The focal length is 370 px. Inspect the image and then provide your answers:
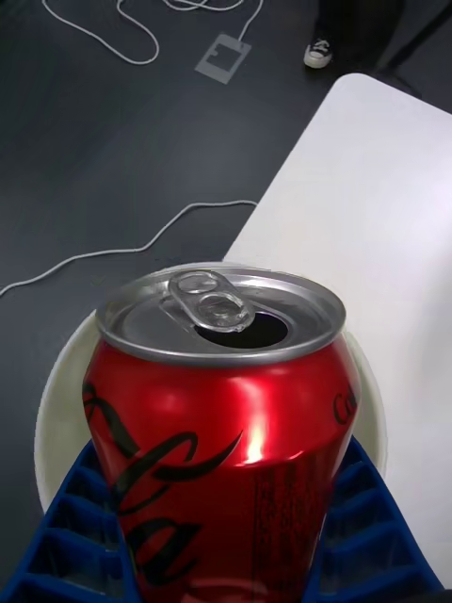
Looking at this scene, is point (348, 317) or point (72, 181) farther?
point (72, 181)

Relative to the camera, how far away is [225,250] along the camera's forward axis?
1328mm

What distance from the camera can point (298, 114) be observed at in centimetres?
151.2

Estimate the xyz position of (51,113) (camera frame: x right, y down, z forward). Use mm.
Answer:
(-710, -779, 1503)

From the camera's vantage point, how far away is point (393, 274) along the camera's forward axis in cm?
50.1

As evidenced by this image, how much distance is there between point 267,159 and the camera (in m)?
1.445

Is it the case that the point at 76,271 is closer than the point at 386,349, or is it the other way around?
the point at 386,349

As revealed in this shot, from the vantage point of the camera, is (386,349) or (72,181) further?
(72,181)

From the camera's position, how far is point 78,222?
1.355 metres

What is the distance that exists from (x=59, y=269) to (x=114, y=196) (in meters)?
0.341

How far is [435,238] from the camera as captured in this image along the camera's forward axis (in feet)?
1.696

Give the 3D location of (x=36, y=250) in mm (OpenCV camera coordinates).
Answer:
(-677, -192, 1322)

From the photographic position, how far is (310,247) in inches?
20.10

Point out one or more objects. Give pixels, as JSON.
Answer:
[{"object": "can", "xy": [221, 443]}]

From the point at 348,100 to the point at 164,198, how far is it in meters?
0.914

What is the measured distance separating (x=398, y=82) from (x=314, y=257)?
4.925 feet

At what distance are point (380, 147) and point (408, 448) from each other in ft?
1.401

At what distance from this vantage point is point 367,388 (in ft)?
0.752
